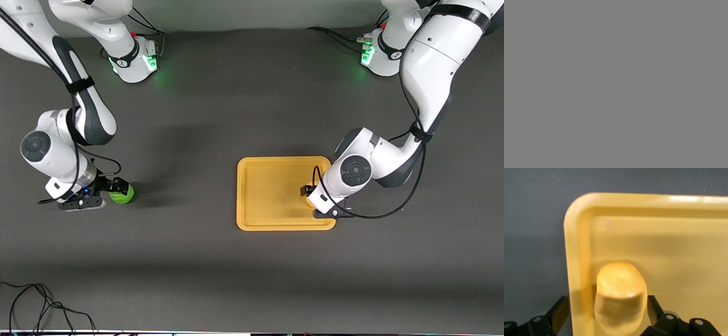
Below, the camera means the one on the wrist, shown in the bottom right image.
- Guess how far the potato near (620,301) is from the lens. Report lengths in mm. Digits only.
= 162
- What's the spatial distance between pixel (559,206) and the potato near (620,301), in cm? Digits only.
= 14.4
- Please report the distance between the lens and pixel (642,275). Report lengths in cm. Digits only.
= 20.3
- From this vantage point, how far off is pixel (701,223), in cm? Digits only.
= 18.7
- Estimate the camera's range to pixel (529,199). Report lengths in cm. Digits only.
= 17.3
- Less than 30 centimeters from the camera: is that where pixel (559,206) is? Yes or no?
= yes
